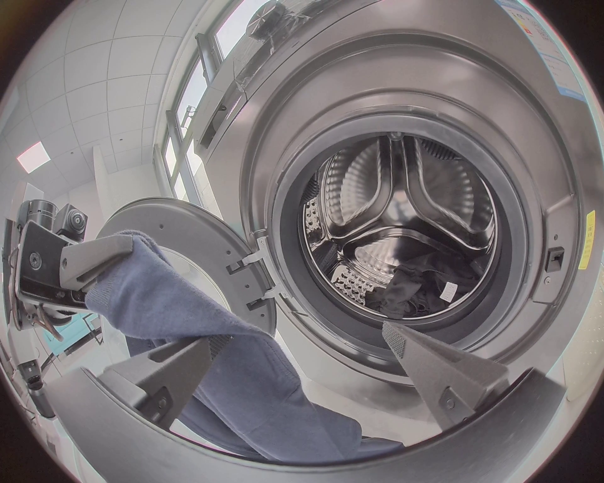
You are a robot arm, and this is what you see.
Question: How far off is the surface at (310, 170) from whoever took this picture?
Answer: 19.0 cm

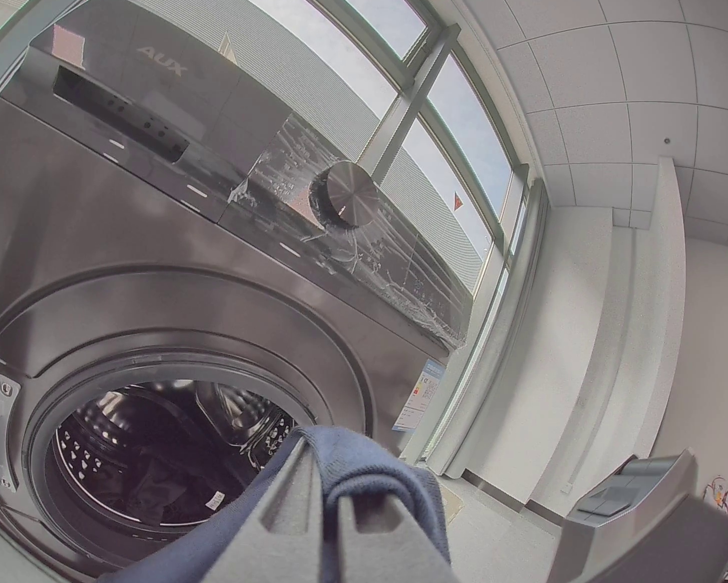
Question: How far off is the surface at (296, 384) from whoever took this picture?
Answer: 24.1 cm

